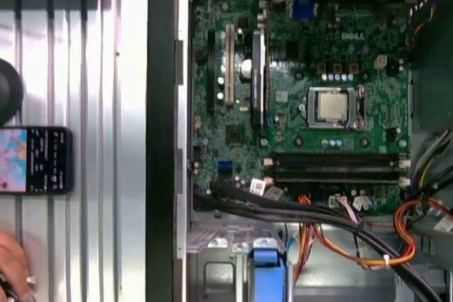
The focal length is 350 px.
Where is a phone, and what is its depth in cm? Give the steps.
Pixel: (16, 160)
Edge pixels: (22, 127), (22, 193)
Apparent size = 193 - 127 = 66 px
Physical size ≈ 7.7 cm
Depth = focal length · physical size / apparent size = 350 · 7.7 / 66 = 40.8 cm
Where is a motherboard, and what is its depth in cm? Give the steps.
Pixel: (300, 110)
Edge pixels: (193, 95), (407, 100)
Apparent size = √((407 - 193)² + (100 - 95)²) = 214 px
Physical size ≈ 24.4 cm
Depth = focal length · physical size / apparent size = 350 · 24.4 / 214 = 39.9 cm
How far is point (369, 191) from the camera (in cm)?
38.2
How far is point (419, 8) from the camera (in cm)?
37.3
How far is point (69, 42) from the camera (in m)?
0.408
